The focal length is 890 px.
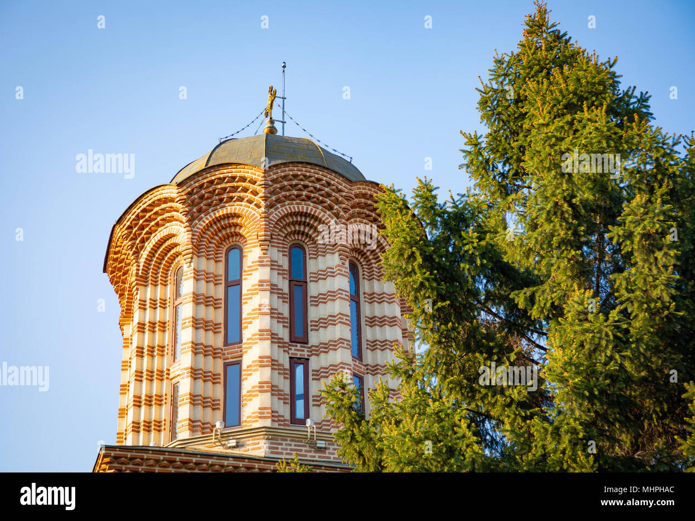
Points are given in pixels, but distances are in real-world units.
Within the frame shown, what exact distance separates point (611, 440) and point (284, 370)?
980cm

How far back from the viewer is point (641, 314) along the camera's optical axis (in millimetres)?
13095

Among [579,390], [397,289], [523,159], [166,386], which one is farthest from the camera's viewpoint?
[166,386]

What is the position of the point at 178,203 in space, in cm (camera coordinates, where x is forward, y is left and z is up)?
(2305, 438, 149)

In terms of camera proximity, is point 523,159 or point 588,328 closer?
point 588,328

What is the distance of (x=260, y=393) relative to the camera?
2031cm

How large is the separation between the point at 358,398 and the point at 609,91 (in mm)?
7272

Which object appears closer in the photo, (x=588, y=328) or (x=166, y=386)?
(x=588, y=328)

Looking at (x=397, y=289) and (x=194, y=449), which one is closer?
(x=397, y=289)

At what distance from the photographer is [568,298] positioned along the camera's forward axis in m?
14.5

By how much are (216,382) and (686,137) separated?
11.9m

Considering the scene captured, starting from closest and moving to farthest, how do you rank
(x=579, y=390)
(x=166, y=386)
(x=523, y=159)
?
(x=579, y=390) → (x=523, y=159) → (x=166, y=386)

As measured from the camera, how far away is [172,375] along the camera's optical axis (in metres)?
21.9

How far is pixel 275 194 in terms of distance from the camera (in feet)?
75.0

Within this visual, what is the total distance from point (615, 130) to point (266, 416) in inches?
392

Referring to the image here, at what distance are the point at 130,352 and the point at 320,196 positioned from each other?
6.47 metres

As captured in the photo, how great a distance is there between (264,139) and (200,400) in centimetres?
762

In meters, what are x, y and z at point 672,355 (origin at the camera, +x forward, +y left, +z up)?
(13.45, -4.93, -1.44)

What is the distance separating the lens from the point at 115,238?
24.6m

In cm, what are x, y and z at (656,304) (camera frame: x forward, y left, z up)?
(1309, -455, -65)

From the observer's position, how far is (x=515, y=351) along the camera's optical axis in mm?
14071

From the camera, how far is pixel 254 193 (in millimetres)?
22843

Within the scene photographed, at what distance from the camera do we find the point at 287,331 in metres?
21.7
